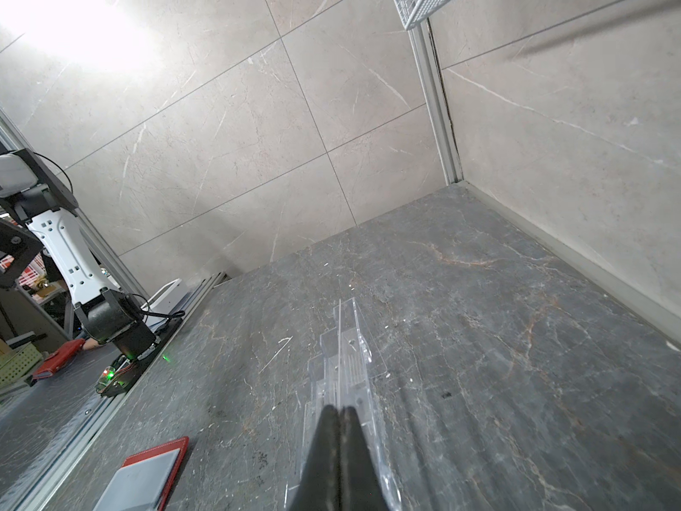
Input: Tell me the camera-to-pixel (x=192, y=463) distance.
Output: 326 mm
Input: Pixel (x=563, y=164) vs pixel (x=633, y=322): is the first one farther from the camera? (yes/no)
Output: Yes
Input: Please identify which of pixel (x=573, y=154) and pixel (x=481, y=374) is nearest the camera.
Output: Pixel (x=481, y=374)
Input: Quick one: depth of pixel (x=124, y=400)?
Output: 508 mm
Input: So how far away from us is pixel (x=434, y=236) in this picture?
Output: 511 mm
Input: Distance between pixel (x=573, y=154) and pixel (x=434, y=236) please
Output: 229 mm
